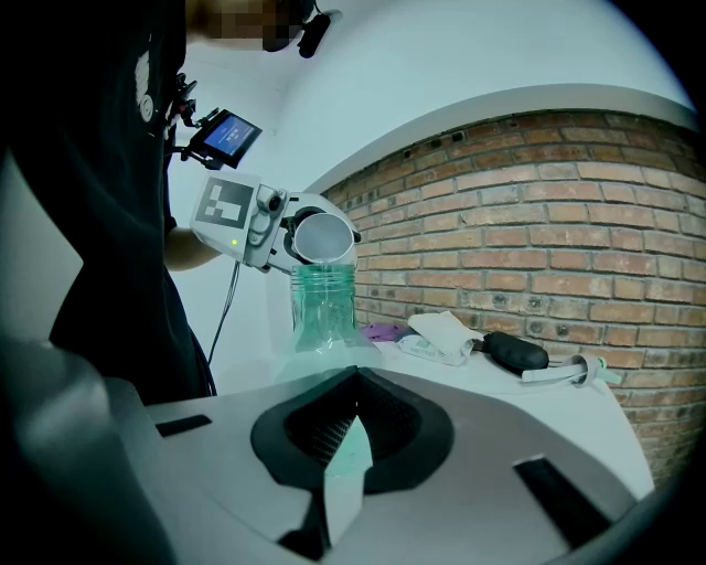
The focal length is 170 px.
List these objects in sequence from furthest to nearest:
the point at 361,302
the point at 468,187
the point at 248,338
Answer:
the point at 248,338
the point at 361,302
the point at 468,187

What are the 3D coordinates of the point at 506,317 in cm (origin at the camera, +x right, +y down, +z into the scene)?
(40.7, 9.0, 35.6)

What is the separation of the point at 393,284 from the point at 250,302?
1.174 meters

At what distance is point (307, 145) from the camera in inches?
30.08

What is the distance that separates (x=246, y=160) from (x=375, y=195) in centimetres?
132.6

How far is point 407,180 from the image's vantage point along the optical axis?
54.2 centimetres

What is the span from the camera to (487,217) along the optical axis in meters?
0.378

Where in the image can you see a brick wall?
(551,221)

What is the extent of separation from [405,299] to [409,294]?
2.8cm

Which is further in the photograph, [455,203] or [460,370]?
[455,203]

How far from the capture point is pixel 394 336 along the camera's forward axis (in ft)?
1.794

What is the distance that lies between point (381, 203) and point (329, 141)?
1.307 feet

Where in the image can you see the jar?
(323, 309)

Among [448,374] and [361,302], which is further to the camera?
[361,302]

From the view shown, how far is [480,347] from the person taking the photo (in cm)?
38.7

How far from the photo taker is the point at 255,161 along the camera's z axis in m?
1.141

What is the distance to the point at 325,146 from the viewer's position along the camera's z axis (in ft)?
2.106

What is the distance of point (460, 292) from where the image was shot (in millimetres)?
448

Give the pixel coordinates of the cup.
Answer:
[323,235]

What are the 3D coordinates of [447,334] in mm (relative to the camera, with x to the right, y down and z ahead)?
(222, 125, 370)
